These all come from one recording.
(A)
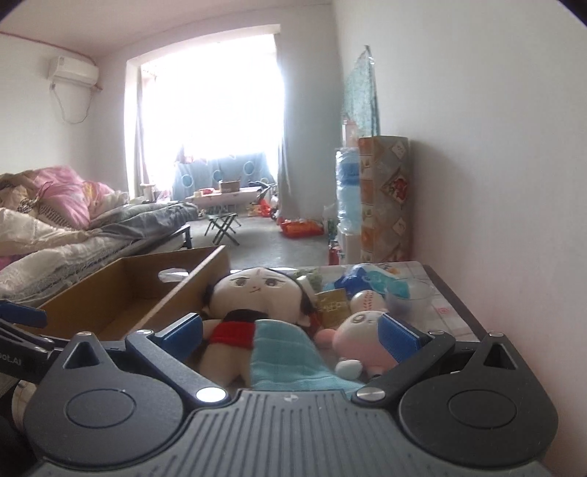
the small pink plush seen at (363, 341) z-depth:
0.30 m
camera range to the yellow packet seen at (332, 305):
0.42 m
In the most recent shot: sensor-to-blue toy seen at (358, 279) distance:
0.46 m
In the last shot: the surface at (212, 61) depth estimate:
3.11 m
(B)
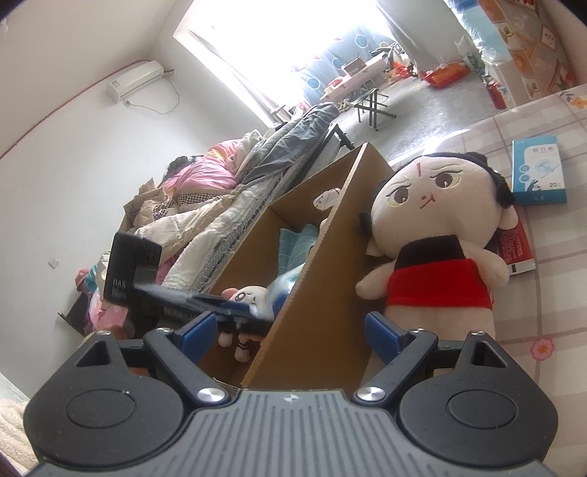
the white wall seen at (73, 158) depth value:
2.04 m
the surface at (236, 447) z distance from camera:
0.04 m
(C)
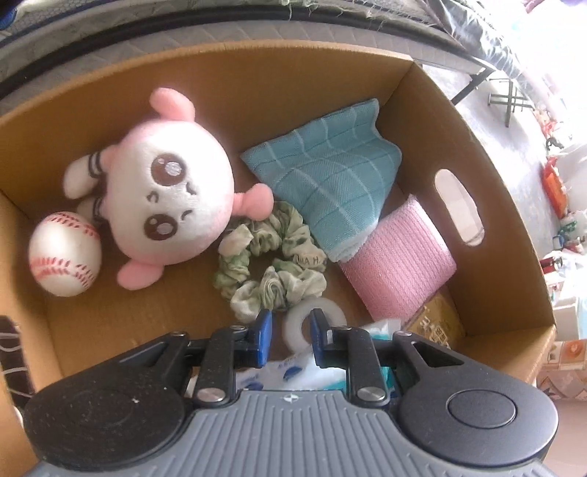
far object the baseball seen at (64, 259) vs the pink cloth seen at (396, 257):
The pink cloth
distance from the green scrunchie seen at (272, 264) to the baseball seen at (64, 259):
0.14 m
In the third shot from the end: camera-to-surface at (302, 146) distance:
2.60 m
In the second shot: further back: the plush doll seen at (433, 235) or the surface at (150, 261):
The surface at (150, 261)
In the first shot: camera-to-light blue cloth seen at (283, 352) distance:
0.28 m
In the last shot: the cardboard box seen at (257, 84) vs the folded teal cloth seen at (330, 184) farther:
The folded teal cloth
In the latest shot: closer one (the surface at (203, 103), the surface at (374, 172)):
The surface at (203, 103)
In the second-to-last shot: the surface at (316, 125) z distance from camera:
1.19 m
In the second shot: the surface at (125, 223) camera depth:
1.13 m
